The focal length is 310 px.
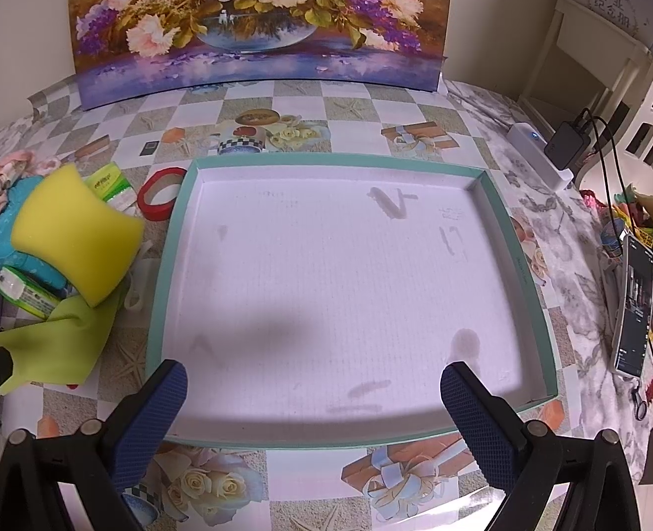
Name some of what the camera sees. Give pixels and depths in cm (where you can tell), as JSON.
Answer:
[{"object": "teal-rimmed white tray", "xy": [517, 270], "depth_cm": 23.8}, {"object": "flower painting", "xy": [256, 2]}, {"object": "red tape ring", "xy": [162, 194]}, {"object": "phone", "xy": [634, 306]}, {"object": "sponge", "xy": [77, 241], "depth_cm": 15.6}]

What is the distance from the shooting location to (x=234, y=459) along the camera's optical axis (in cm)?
16.4

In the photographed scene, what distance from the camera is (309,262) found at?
239 millimetres

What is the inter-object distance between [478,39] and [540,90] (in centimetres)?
19.8

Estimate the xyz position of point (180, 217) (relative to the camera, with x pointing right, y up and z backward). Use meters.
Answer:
(-0.118, 0.040, -0.225)

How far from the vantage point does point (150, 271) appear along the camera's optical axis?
0.224m

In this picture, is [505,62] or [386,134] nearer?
[386,134]

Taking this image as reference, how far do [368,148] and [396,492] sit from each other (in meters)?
0.322

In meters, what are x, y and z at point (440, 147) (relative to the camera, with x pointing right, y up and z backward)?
(0.141, 0.144, -0.337)

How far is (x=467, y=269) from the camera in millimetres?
251

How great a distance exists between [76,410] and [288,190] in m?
0.269

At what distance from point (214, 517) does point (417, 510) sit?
5.43 inches

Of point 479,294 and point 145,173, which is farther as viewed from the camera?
point 145,173

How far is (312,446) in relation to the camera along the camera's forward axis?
151 mm

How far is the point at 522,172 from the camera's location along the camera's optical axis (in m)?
0.342

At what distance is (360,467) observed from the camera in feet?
0.558

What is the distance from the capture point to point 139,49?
0.305m

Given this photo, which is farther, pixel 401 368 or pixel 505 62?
pixel 505 62
